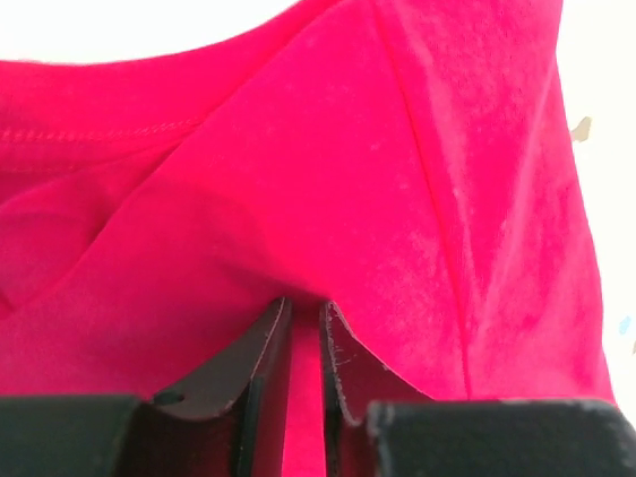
How far is the point at (185, 386) from where the picture was taken (cm)? Return JSON.
Answer: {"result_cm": 7.8}
Is the point at (556, 187) more remote from the camera than the point at (156, 115)? Return JSON.
Answer: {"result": true}
Figure out whether the point at (479, 379) or the point at (170, 146) is nearer the camera. Return JSON.
Answer: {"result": "point at (170, 146)"}
